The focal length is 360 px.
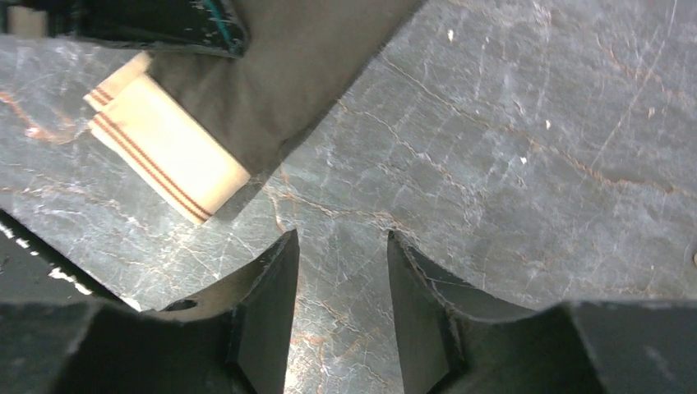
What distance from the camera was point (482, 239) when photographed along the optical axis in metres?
0.193

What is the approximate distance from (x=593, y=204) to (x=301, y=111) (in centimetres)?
16.8

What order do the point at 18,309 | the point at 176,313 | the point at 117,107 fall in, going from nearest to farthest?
the point at 18,309, the point at 176,313, the point at 117,107

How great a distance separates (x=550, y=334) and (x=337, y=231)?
0.512 feet

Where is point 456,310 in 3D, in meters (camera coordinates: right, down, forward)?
(0.021, 0.022, 0.068)

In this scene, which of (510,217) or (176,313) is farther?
(510,217)

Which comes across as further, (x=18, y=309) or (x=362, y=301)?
(x=362, y=301)

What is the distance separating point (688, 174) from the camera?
19.4 centimetres

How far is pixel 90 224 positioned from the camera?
0.191m

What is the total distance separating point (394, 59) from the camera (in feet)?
0.637

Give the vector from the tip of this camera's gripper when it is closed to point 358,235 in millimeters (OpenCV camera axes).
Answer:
(8, 3, 43)

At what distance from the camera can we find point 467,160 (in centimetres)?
19.4

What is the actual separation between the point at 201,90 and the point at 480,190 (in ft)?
0.504

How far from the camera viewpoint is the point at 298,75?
0.611 feet

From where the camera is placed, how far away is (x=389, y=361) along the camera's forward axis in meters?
0.191

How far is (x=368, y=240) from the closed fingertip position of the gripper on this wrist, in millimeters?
45

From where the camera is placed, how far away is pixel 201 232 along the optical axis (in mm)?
192

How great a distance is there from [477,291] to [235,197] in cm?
14.3

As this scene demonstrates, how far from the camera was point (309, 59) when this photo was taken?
186mm

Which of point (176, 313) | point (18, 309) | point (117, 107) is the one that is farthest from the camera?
point (117, 107)

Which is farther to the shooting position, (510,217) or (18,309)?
(510,217)

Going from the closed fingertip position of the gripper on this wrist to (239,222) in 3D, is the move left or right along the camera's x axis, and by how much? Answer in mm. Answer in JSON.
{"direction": "left", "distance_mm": 56}

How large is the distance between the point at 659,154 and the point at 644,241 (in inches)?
1.92

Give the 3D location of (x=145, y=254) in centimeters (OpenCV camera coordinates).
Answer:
(-10.9, 3.1, 19.1)

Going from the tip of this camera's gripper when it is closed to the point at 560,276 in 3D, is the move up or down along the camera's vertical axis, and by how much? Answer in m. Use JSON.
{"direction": "down", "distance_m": 0.026}

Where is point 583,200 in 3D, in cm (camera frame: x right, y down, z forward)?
(13.0, 0.1, 19.4)

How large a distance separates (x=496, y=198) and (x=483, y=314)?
14.1 cm
